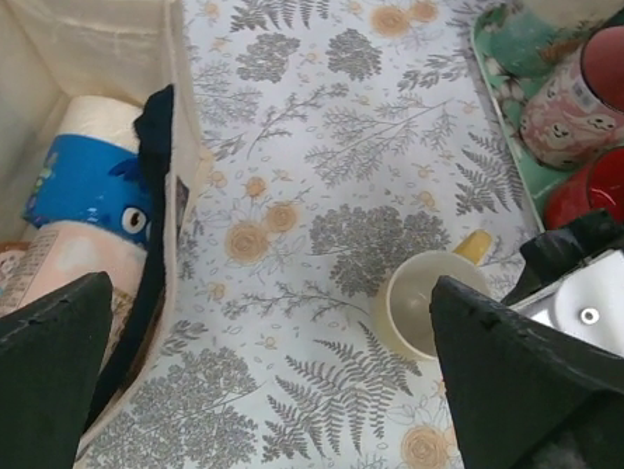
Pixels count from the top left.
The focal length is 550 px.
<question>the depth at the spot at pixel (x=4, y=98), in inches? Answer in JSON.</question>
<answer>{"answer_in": 15.1}</answer>
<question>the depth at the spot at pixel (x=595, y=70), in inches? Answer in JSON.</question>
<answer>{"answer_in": 18.1}</answer>
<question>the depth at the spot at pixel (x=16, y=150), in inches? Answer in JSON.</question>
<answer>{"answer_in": 16.9}</answer>
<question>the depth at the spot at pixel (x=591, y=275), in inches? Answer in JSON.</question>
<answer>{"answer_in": 8.1}</answer>
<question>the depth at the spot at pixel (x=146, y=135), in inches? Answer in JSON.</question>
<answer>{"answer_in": 10.6}</answer>
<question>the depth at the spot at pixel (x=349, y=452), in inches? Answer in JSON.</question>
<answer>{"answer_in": 18.6}</answer>
